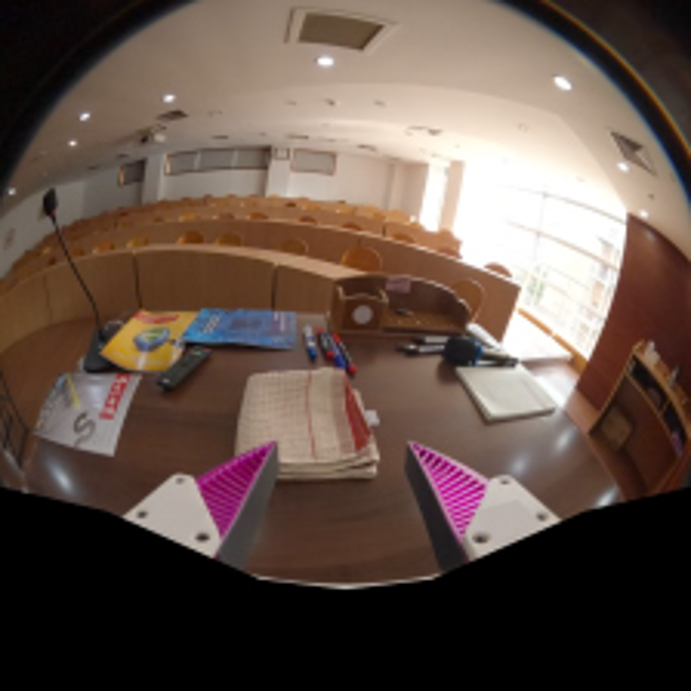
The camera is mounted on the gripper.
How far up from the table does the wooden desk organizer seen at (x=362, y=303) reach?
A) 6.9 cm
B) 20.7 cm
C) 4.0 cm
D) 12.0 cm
D)

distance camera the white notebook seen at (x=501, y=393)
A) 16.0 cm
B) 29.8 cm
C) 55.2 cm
C)

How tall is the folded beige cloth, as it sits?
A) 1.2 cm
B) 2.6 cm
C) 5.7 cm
C)

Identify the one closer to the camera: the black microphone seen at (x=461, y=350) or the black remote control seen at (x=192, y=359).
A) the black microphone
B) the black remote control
B)

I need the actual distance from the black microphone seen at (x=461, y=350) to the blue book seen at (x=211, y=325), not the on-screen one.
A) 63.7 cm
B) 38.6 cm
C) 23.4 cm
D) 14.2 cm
A)

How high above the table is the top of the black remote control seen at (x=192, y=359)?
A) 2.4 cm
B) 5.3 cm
A)

